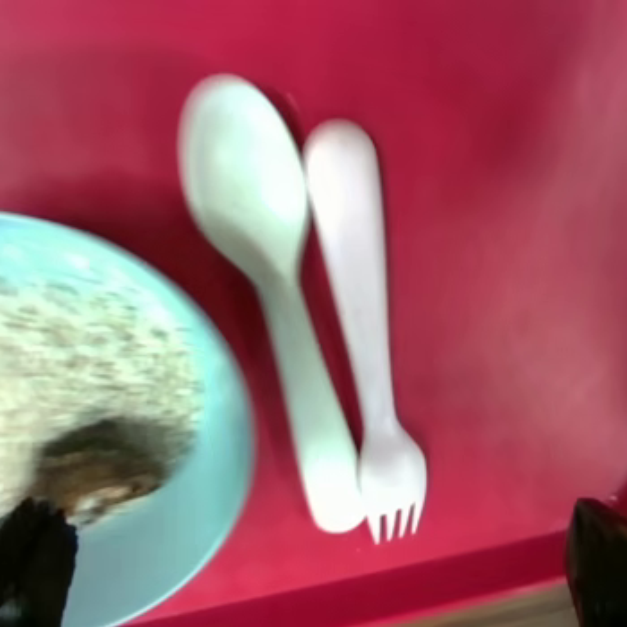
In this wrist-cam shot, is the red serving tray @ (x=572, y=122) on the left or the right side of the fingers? right
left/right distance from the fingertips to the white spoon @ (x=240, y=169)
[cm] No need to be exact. 2 left
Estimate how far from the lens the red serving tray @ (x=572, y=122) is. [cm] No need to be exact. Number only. 18
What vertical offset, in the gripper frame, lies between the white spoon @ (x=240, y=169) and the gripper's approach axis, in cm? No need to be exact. 4 up
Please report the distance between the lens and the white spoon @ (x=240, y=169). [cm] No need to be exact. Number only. 16
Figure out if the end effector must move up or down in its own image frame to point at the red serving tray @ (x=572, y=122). up
